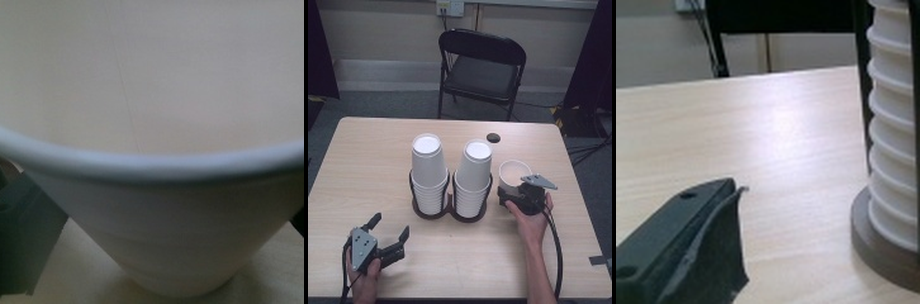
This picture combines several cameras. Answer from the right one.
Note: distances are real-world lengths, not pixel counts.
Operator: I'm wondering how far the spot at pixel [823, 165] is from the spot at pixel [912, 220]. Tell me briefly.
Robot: Approximately 13.0 centimetres.
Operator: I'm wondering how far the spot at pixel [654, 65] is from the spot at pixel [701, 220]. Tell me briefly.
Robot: Approximately 148.3 centimetres.
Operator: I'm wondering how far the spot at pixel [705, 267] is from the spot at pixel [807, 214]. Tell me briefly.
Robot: Approximately 18.0 centimetres.
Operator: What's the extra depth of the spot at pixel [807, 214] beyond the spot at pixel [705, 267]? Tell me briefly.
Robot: Close to 17.7 centimetres.
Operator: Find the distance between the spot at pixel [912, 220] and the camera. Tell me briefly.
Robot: About 19.1 centimetres from the camera.
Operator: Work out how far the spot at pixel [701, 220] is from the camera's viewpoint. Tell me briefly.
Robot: About 8.8 centimetres from the camera.
